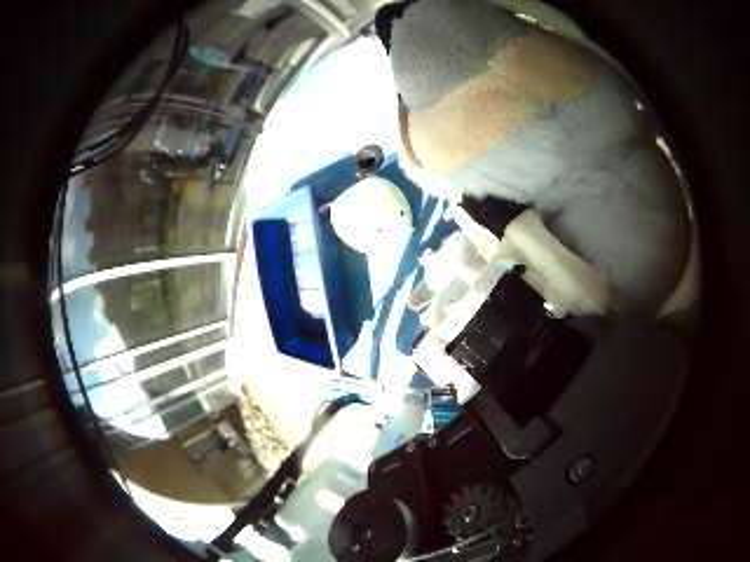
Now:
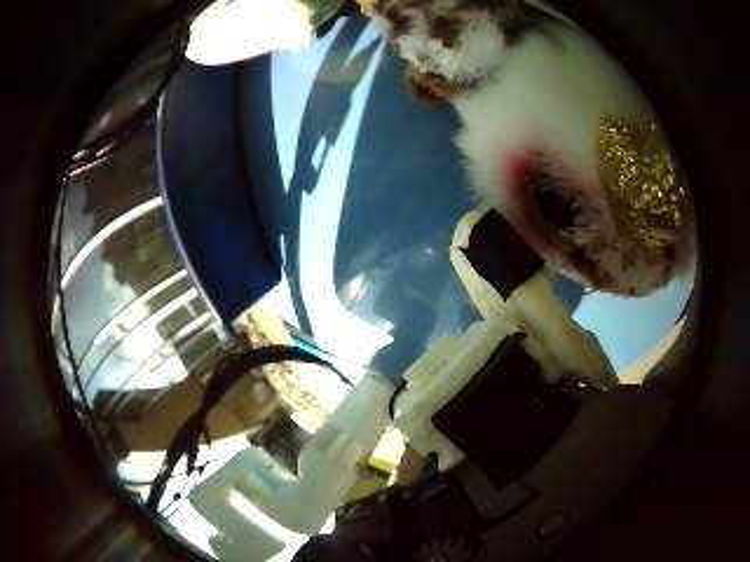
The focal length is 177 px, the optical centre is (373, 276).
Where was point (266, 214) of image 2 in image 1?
[356, 311]
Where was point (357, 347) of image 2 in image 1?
[401, 375]
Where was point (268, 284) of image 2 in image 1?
[350, 347]
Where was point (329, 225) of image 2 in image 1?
[395, 318]
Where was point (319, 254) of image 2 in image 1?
[388, 329]
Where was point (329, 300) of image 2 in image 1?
[389, 351]
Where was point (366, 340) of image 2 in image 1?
[407, 368]
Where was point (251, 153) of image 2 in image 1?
[351, 282]
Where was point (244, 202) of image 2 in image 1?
[344, 305]
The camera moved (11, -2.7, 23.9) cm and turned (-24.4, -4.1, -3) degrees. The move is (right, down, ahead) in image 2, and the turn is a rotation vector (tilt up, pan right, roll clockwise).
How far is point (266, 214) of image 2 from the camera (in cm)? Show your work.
Same point in image 1: (356, 311)
Lens distortion: too large to triangulate
Depth ≈ 17.4 cm
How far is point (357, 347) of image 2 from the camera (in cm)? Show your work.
Same point in image 1: (401, 375)
Lens distortion: too large to triangulate
Depth ≈ 20.9 cm
